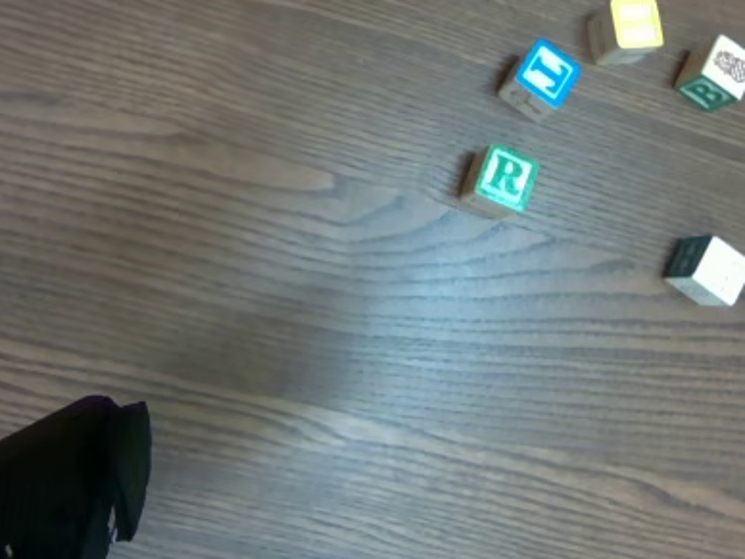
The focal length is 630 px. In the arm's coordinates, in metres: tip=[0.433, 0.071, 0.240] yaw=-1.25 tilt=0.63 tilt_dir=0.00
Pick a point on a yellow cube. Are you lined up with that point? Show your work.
Yellow cube: pixel (623, 27)
Spot straight below the gripper: (318, 340)
Gap right in the picture ≈ 0.166 m
Gap up in the picture ≈ 0.179 m
Picture right, in the arm's axes = (cos(yaw), sin(yaw)) = (cos(-1.25), sin(-1.25)) = (0.315, -0.949)
Picture up, in the arm's axes = (-sin(yaw), cos(yaw)) = (0.949, 0.315)
Move = gap right * picture right + gap up * picture up = 0.166 * (0.315, -0.949) + 0.179 * (0.949, 0.315) = (0.222, -0.101) m
New position = tip + move = (0.433, 0.071) + (0.222, -0.101) = (0.655, -0.030) m
Distance to move = sqrt(0.222^2 + (-0.101)^2) = 0.244 m
Lined up (within 0.02 m)? 0.244 >= 0.02, so no
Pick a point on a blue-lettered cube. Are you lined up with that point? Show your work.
Blue-lettered cube: pixel (536, 87)
Spot straight below the gripper: (318, 340)
Gap right in the picture ≈ 0.111 m
Gap up in the picture ≈ 0.139 m
Picture right, in the arm's axes = (cos(yaw), sin(yaw)) = (cos(-1.25), sin(-1.25)) = (0.315, -0.949)
Picture up, in the arm's axes = (-sin(yaw), cos(yaw)) = (0.949, 0.315)
Move = gap right * picture right + gap up * picture up = 0.111 * (0.315, -0.949) + 0.139 * (0.949, 0.315) = (0.167, -0.062) m
New position = tip + move = (0.433, 0.071) + (0.167, -0.062) = (0.600, 0.009) m
Distance to move = sqrt(0.167^2 + (-0.062)^2) = 0.178 m
Lined up (within 0.02 m)? 0.178 >= 0.02, so no
